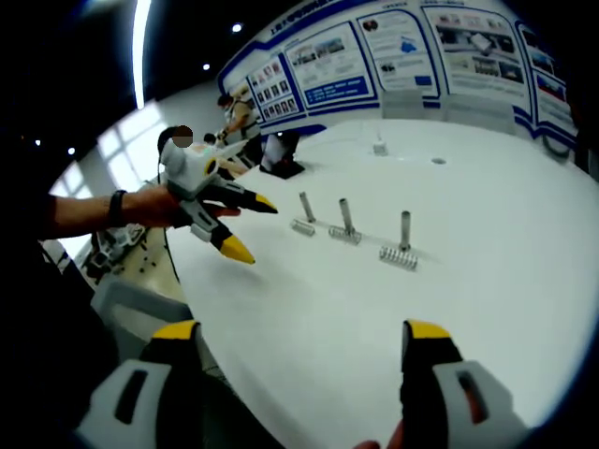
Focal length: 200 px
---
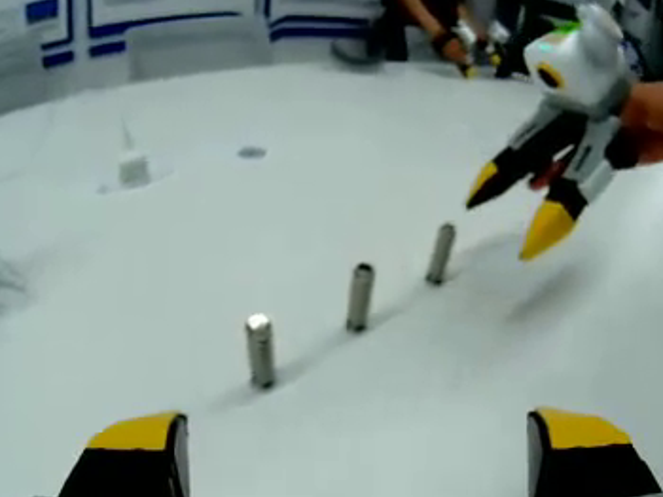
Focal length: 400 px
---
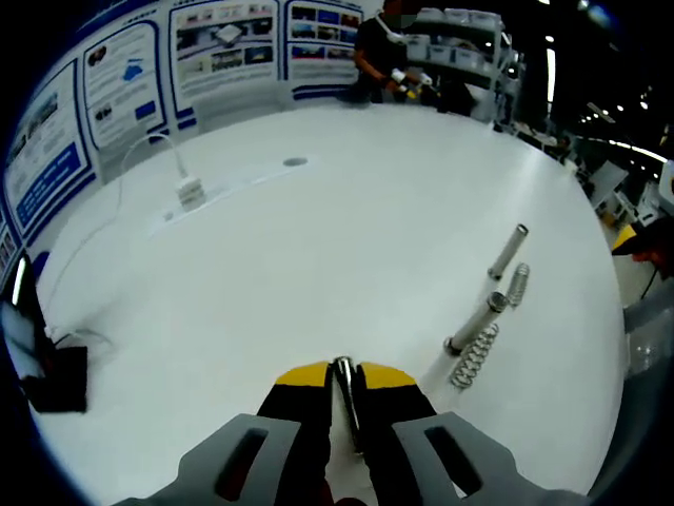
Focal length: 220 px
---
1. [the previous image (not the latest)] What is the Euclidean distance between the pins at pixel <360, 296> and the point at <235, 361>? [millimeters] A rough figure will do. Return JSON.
{"value_mm": 96}
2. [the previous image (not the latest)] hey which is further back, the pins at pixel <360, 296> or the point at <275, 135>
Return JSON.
{"value": "point at <275, 135>"}
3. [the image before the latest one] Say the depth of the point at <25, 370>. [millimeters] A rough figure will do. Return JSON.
{"value_mm": 220}
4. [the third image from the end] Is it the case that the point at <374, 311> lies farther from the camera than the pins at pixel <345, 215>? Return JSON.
{"value": false}
